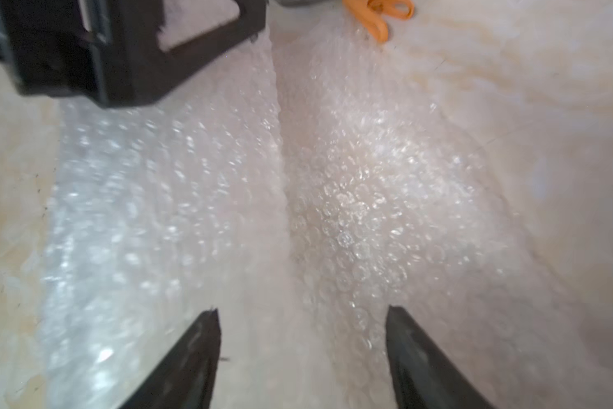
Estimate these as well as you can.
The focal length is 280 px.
- Does the TCP fall short of the bubble wrap at (292, 199) after 44 millimeters along its heading?
= yes
- Tell me the sideways distance I'd have to cover to line up with the bubble wrap at (292, 199). Answer in mm.
= 5 to the left
